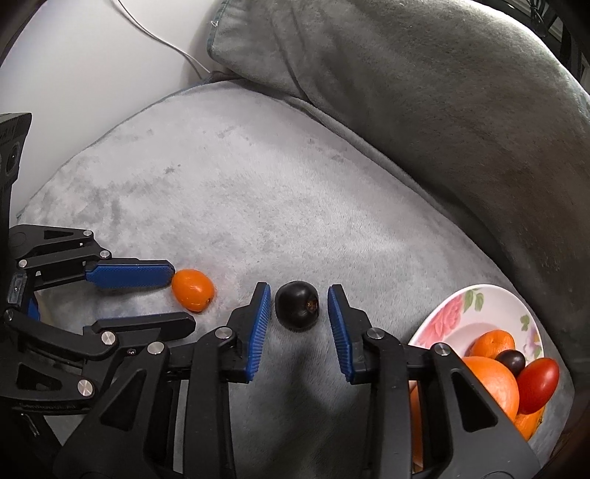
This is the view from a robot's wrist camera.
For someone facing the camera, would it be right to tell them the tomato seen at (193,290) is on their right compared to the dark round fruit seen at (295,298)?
yes
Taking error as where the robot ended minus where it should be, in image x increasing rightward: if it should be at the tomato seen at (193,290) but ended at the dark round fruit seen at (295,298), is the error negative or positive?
positive
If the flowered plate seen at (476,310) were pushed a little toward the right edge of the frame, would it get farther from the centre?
yes
